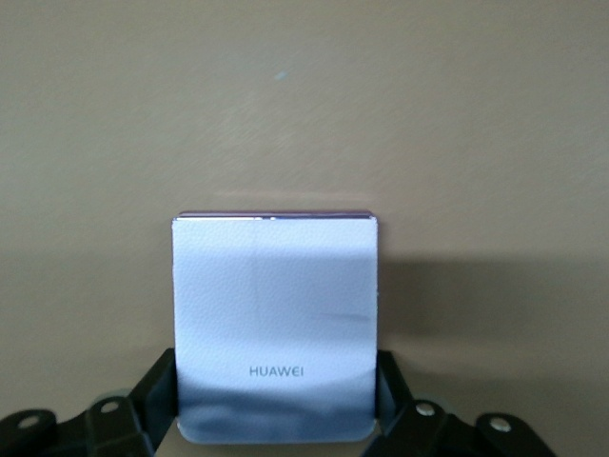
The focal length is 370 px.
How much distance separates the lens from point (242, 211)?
0.15 metres

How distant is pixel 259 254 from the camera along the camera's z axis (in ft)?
0.43

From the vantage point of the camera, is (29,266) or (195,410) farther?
(29,266)

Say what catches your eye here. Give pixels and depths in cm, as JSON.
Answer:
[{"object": "phone", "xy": [273, 315], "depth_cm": 13.2}]

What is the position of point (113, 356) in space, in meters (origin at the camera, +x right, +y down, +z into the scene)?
(-0.086, 0.056, 0.162)

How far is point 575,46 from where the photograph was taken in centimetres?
14.1

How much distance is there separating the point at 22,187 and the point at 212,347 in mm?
116

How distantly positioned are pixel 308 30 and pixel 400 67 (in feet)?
0.13

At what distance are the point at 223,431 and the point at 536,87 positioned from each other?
178mm

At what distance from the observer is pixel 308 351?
133mm

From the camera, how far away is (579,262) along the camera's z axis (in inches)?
5.63

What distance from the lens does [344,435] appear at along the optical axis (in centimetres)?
13.4

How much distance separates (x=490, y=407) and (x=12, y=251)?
0.714 ft

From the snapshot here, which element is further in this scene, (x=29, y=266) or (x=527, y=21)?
(x=29, y=266)

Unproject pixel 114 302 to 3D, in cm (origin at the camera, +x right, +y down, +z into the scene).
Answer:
(-8.5, 3.2, 16.2)

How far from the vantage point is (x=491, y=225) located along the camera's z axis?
0.478 ft

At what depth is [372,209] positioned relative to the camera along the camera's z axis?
0.492 feet
